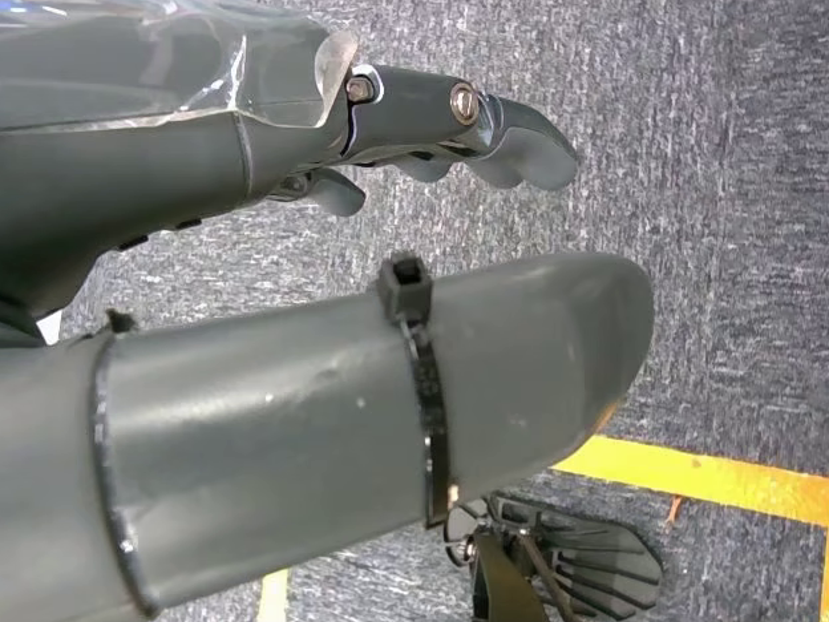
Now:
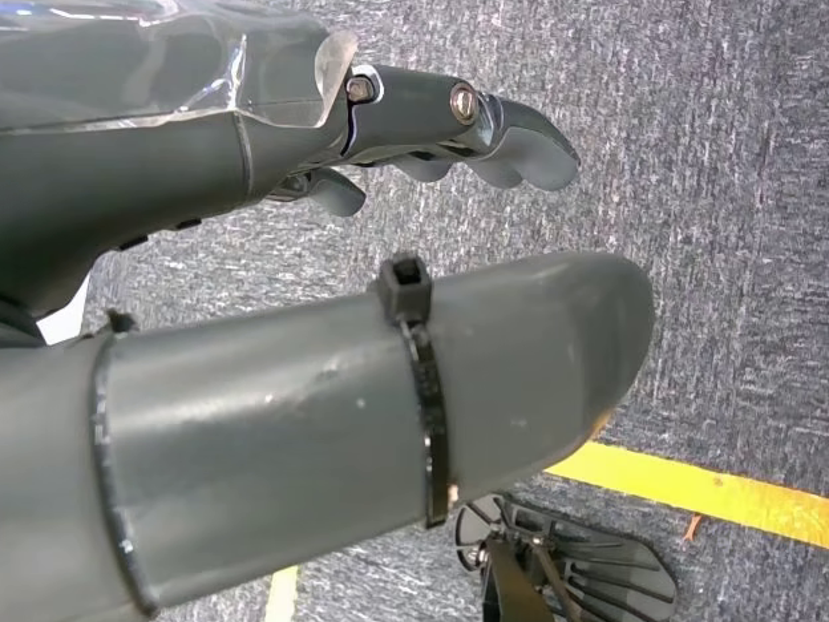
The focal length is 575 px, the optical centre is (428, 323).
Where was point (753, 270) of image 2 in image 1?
[720, 256]
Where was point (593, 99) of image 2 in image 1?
[558, 97]
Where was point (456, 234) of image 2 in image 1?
[431, 235]
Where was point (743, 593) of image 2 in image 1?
[725, 571]
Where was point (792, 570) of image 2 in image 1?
[771, 545]
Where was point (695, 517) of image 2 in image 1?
[676, 499]
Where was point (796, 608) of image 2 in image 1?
[776, 581]
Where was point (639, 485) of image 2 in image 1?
[621, 471]
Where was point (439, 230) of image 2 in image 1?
[414, 232]
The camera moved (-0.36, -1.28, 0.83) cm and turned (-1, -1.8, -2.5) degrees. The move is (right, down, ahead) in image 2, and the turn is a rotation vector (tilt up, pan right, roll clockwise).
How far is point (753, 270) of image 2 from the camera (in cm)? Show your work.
In image 1: (720, 256)
Lens distortion: small
With the camera's turn undone = (720, 256) rotated by (1, 1.8, 2.5) degrees = (747, 258)
Shift in y = 258 − 270 = -12 px
Pixels from centre = 258 − 323 = -65 px
Depth = (focal length × move down − pixels from centre × move ahead) ÷ shift = (575 × (-1.28) − (-65) × 0.83) ÷ (-12) = (-736 − (-53.95)) ÷ (-12) = -682.05 ÷ (-12) = 56.8 cm
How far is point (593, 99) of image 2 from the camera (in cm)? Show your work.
In image 1: (558, 97)
Lens distortion: small
With the camera's turn undone = (558, 97) rotated by (1, 1.8, 2.5) degrees = (588, 90)
Shift in y = 90 − 99 = -9 px, too small to triangulate
Depth by eye ≈ 66.1 cm
